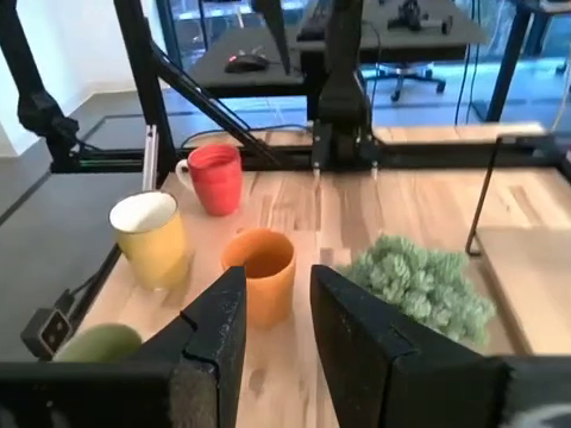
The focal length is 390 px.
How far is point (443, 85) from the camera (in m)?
3.064
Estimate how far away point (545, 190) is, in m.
0.629
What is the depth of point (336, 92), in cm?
64.1
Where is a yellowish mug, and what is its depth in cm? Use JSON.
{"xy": [145, 218], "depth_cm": 53.7}
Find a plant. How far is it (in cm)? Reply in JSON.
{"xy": [412, 275], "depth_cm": 35.2}
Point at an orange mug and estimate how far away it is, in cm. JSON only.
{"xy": [262, 250], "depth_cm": 49.0}
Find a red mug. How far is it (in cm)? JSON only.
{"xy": [214, 162], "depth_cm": 64.9}
